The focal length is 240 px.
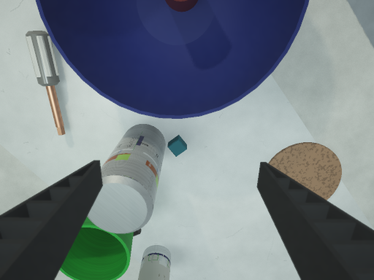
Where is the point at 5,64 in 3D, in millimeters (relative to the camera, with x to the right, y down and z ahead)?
(-202, -84, 271)

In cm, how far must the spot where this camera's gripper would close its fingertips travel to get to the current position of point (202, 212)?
21.3

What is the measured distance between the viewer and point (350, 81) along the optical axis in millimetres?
280

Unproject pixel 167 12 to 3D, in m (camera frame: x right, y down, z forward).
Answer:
(-0.020, -0.131, 0.250)

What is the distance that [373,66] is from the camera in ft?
0.90

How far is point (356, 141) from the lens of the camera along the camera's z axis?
0.31 m

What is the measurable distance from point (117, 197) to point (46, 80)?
0.16 meters

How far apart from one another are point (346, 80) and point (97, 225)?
11.83 inches

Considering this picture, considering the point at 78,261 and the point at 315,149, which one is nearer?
the point at 78,261

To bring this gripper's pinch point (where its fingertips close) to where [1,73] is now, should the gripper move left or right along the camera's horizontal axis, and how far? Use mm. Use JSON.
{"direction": "left", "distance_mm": 206}

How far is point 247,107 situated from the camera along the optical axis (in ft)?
0.95

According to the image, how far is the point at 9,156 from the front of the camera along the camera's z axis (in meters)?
0.31

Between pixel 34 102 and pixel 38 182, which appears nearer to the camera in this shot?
pixel 34 102

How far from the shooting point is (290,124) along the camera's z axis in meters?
0.30

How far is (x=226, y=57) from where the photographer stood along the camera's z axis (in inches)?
9.71

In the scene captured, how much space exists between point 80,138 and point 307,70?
0.28 meters

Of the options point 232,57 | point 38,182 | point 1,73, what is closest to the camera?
point 232,57

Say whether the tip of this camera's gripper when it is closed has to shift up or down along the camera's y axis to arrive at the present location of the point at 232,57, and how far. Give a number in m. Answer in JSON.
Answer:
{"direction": "up", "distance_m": 0.104}

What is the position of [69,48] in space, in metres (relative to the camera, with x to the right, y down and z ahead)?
(-0.095, -0.074, 0.197)

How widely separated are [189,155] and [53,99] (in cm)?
17.0

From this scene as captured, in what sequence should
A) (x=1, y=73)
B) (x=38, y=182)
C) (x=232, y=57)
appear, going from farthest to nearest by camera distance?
(x=38, y=182) > (x=1, y=73) > (x=232, y=57)

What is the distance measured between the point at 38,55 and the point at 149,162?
0.533 feet

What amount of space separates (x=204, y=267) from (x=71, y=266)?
0.21 meters

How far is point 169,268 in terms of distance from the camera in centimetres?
34.2

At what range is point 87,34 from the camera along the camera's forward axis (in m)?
0.22

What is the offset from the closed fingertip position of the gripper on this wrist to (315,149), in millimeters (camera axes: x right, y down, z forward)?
(166, -8, 157)
